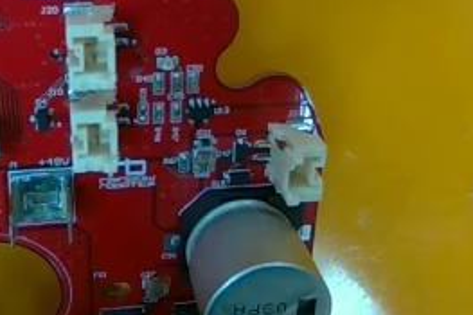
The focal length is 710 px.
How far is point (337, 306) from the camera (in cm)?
11.7
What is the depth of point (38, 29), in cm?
8.6
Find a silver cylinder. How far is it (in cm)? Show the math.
Location: (252, 285)
Endpoints: (201, 309), (310, 255)
Size in the image = √((310 - 201)² + (309 - 255)²) = 122 px
Actual size ≈ 1.6 cm
Depth = focal length × actual size / size in the image = 710 × 1.6 / 122 = 9.3 cm
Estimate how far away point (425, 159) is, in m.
0.11
